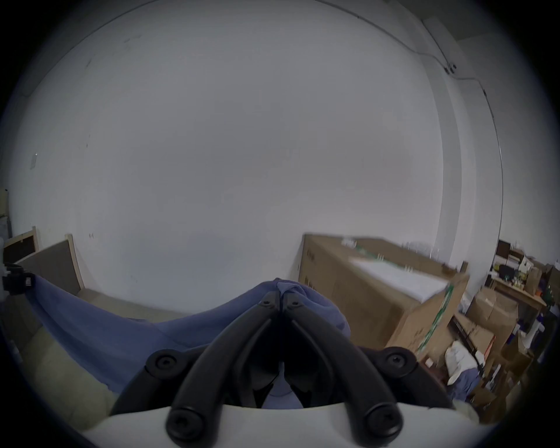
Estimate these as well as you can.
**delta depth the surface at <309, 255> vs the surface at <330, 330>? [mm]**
~654 mm

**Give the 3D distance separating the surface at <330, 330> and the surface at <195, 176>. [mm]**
~762 mm

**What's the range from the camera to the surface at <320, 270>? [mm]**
~599 mm

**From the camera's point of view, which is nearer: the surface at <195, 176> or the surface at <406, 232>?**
the surface at <195, 176>

